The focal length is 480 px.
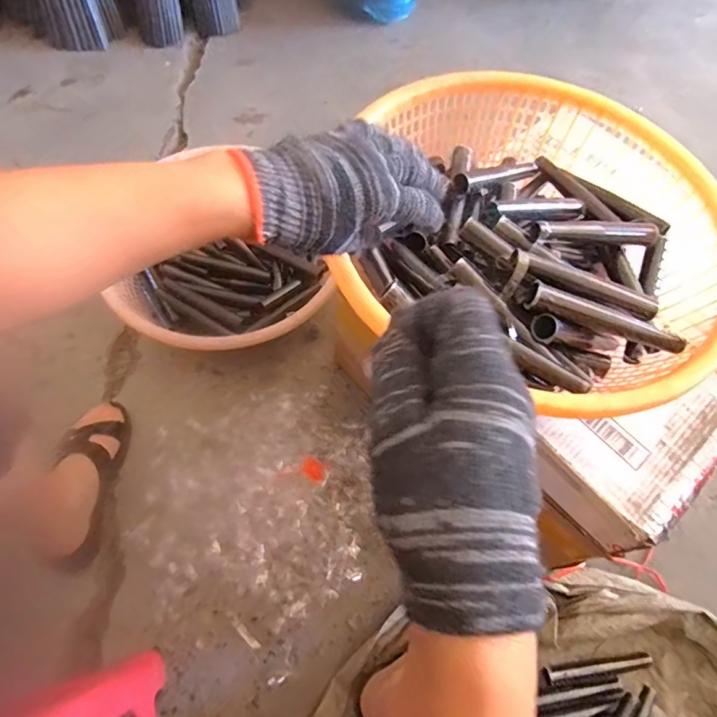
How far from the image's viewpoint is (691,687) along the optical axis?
0.642 metres

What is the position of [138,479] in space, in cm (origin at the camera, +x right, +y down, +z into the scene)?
(-33.3, 18.2, 73.2)

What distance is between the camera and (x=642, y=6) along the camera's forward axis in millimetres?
1356

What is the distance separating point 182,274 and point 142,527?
40.1cm

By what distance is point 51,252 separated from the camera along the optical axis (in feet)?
0.749

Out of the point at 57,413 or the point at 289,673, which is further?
the point at 57,413

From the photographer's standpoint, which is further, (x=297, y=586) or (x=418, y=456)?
(x=297, y=586)

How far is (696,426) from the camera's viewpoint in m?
0.506

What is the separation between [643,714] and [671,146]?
68.1 cm

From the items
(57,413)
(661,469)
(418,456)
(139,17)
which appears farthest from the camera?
(139,17)

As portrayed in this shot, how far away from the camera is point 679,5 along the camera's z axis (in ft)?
4.423

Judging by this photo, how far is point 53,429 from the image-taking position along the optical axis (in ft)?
2.462

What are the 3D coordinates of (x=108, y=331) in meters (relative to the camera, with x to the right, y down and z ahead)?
(-0.439, -0.048, 0.851)

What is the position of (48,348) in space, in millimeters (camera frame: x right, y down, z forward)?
(-524, -16, 818)

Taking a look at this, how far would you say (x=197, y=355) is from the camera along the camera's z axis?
814mm

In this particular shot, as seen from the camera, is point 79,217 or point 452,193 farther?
point 452,193

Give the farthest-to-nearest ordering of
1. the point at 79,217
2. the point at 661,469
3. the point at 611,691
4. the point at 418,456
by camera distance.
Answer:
1. the point at 611,691
2. the point at 661,469
3. the point at 79,217
4. the point at 418,456

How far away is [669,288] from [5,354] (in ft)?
3.117

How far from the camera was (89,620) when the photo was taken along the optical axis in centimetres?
64.8

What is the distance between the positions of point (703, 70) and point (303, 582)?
1513 millimetres

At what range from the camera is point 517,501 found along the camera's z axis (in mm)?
176

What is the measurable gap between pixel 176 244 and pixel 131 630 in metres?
0.594

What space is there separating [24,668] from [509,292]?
753 mm
